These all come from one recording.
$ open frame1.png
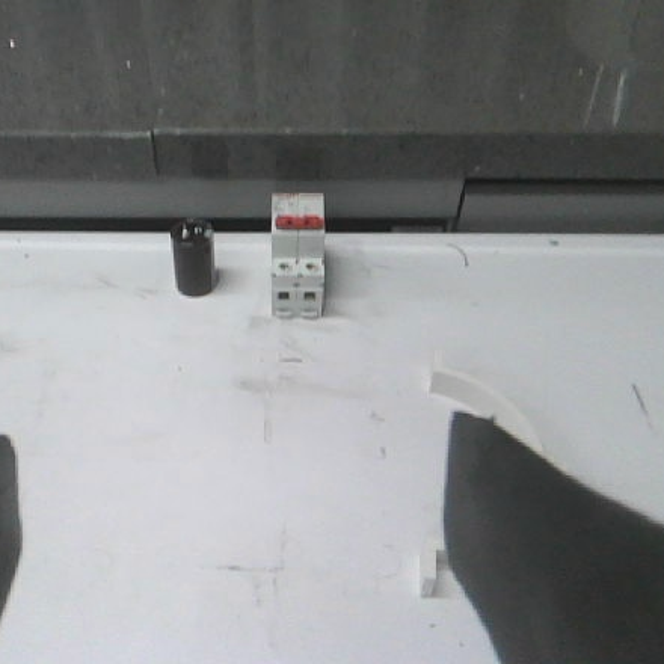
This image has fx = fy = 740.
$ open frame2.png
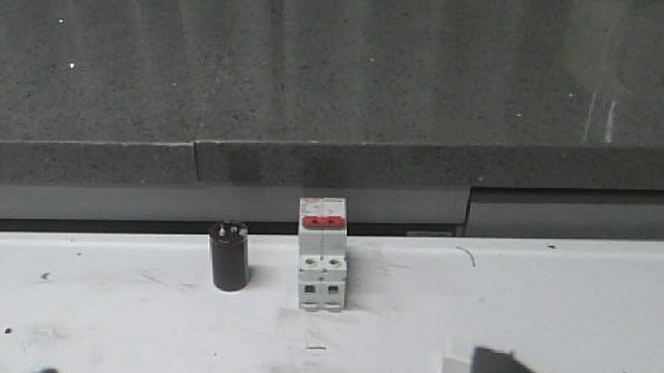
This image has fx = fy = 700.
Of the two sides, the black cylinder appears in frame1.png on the left.
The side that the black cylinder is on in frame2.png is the left.
